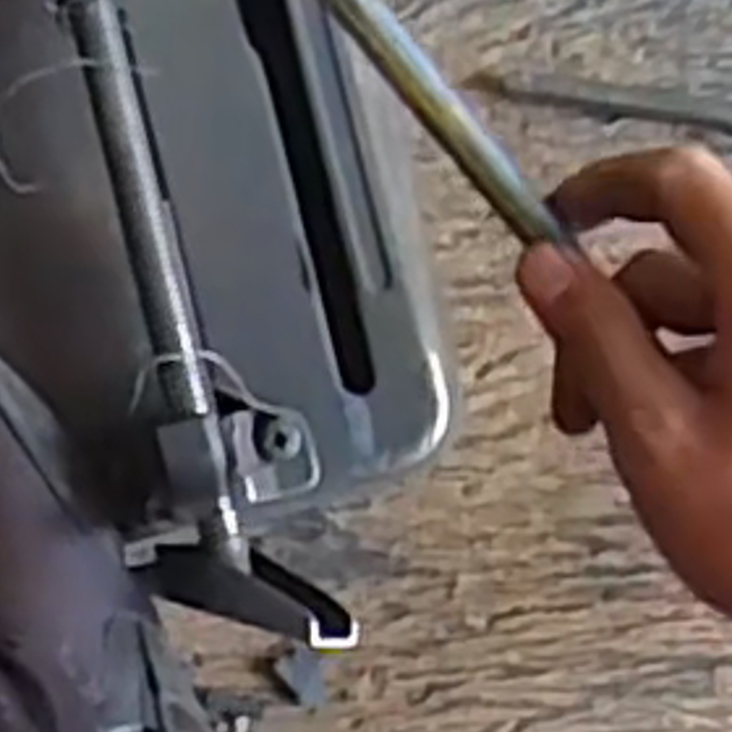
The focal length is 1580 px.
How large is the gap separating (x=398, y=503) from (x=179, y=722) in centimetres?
15.5

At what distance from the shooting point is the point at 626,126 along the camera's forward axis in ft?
2.196

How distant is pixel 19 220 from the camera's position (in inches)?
23.96

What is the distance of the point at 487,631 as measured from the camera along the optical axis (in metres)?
0.662

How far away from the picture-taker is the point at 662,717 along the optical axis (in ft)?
2.146

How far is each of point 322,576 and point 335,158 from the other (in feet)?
0.593

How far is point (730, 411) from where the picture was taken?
341 millimetres

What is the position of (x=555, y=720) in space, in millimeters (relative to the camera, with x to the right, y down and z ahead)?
(80, 150, 659)

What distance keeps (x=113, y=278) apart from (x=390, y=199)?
4.25 inches

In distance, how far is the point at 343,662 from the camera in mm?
667

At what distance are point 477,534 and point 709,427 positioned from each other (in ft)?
1.076

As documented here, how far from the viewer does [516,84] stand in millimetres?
659

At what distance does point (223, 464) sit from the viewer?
1.769 ft

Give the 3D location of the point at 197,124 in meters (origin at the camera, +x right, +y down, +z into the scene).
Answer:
(-0.063, -0.090, 0.601)

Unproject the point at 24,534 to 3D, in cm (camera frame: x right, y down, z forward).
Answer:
(-11.9, 5.9, 55.3)

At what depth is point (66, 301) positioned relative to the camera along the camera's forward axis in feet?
1.990
